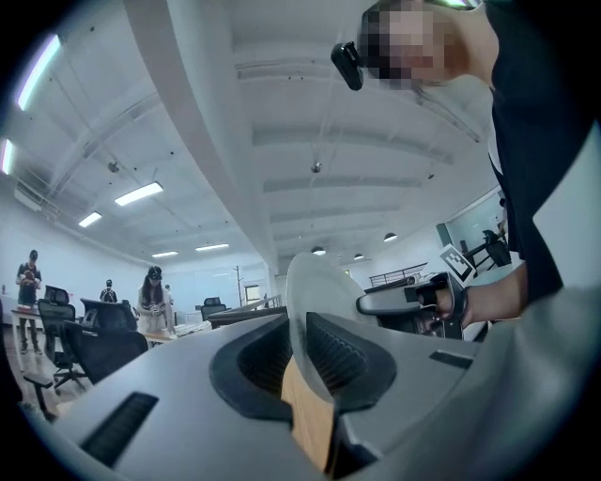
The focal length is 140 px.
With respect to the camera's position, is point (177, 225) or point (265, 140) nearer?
point (265, 140)

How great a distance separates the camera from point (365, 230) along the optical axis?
7.262 metres

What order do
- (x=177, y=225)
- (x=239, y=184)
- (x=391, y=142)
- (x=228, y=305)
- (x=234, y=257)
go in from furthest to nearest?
(x=234, y=257), (x=228, y=305), (x=177, y=225), (x=391, y=142), (x=239, y=184)

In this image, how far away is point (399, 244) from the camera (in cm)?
632.0

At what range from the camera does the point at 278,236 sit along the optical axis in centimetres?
660.8

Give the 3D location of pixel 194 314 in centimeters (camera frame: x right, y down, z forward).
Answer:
(-354.9, 246.3, 390.2)

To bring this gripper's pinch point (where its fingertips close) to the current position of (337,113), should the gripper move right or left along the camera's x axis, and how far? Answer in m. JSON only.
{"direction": "right", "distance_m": 0.712}

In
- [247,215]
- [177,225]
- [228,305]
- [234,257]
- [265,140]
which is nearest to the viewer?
[247,215]

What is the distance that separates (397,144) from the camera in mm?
2776

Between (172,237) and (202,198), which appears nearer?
(202,198)

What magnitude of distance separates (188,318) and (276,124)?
19.999 feet

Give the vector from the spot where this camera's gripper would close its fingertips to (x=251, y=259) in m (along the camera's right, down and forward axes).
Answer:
(-2.283, 0.792, 6.404)

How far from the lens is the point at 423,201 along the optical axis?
4.684m

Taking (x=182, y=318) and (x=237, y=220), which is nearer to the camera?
(x=237, y=220)

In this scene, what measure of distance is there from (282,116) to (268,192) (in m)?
2.110

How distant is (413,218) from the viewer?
17.349 feet

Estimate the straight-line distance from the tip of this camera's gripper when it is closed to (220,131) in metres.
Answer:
1.529

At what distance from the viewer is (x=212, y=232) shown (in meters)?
5.274

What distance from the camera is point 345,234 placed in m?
7.345

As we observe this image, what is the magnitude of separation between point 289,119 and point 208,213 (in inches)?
152.93

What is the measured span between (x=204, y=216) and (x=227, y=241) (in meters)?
1.708

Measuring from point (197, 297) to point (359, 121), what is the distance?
782.7 centimetres

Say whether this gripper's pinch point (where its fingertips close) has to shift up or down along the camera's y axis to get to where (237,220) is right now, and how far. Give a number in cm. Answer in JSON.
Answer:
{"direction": "up", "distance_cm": 38.2}

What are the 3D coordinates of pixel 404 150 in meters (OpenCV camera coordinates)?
(2.683, -2.338, 2.794)

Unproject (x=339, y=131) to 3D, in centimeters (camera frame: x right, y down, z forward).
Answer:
(84.3, -231.6, 250.6)

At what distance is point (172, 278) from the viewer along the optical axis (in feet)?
16.422

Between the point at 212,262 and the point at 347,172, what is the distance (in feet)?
21.371
